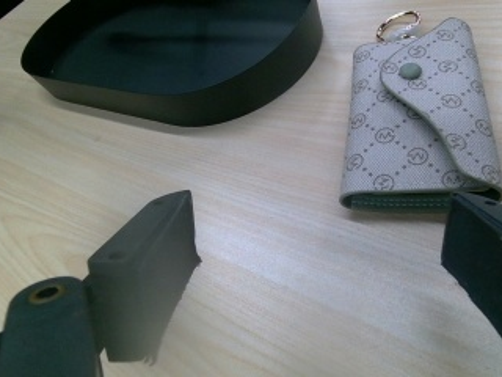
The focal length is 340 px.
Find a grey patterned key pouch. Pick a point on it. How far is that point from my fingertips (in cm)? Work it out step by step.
Where the fingertips would meet: at (315, 208), depth ≈ 11.2 cm
Grey patterned key pouch: at (421, 156), depth ≈ 14.5 cm
Ahead = object depth - fingertip depth = 14.5 - 11.2 = 3.3 cm
Right of the fingertips ≈ 4.8 cm
Down from the fingertips ≈ -2.0 cm
Total distance = √(ahead² + right² + down²) = √(3.3² + 4.8² + (-2.0)²) = 6.2 cm
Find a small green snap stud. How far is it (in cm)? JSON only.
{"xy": [410, 69], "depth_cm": 16.3}
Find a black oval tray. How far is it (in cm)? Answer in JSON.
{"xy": [184, 63], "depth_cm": 27.6}
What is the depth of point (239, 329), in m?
0.148
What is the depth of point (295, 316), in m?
0.144
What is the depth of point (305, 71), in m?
0.229
